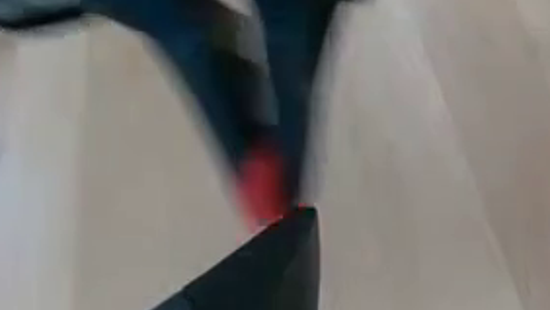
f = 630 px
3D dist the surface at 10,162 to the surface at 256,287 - 31.9 cm
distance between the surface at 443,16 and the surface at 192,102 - 17.2 cm
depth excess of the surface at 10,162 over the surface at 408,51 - 5.8 cm
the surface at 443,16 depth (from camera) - 31.3 cm
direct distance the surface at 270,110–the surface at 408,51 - 14.1 cm
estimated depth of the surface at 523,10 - 29.6 cm
